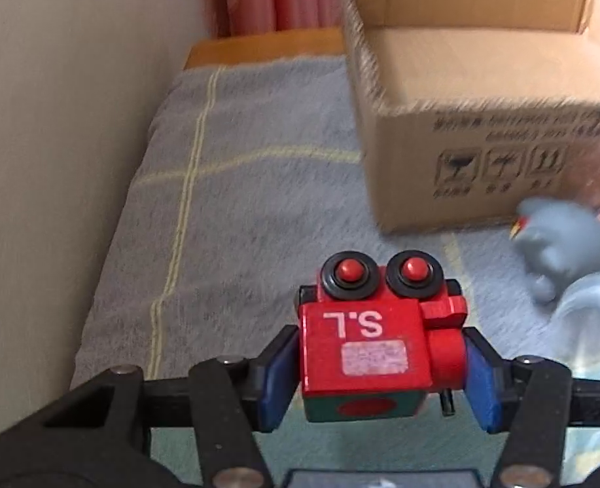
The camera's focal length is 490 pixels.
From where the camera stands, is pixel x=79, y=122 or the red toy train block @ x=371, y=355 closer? The red toy train block @ x=371, y=355.
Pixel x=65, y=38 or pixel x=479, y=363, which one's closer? Pixel x=479, y=363.
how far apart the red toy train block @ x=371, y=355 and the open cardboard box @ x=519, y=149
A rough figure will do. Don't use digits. One hundred forty millimetres.
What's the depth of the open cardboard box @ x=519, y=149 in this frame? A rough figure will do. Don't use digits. Two hundred eleven millimetres.
